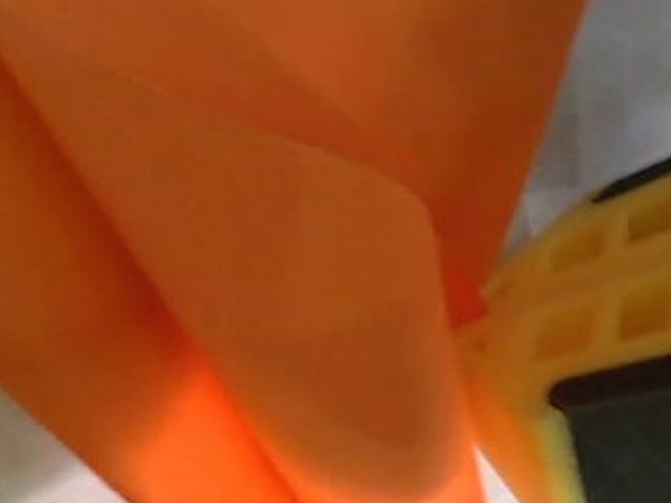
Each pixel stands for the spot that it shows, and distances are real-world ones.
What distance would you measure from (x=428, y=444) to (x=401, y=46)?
55 millimetres

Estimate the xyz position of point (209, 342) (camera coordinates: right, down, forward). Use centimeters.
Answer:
(-1.6, 1.2, 10.3)

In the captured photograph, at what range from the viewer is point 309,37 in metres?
0.105

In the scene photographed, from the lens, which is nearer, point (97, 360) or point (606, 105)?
point (97, 360)

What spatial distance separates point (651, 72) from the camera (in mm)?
147

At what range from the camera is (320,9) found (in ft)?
0.344

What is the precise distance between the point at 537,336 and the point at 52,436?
6.6 centimetres

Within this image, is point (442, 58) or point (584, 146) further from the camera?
point (584, 146)

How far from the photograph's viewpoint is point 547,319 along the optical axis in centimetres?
11.4

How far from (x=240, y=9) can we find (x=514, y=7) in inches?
1.83

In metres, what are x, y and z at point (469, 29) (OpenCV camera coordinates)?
(0.020, -0.033, 0.119)

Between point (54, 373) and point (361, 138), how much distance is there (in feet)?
0.168

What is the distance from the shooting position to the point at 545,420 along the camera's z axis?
0.098m

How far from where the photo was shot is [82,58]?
8.6 cm

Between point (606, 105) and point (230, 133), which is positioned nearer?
point (230, 133)

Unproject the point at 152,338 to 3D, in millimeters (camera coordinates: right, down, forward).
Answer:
(-23, 11, 103)

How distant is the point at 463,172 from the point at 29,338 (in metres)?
0.068

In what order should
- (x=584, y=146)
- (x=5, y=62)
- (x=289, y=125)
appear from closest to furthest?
(x=5, y=62) < (x=289, y=125) < (x=584, y=146)

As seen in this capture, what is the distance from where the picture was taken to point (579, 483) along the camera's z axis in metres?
0.099

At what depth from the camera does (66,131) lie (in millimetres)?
87

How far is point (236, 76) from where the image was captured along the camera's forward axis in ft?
0.331

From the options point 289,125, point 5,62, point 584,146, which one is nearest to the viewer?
point 5,62
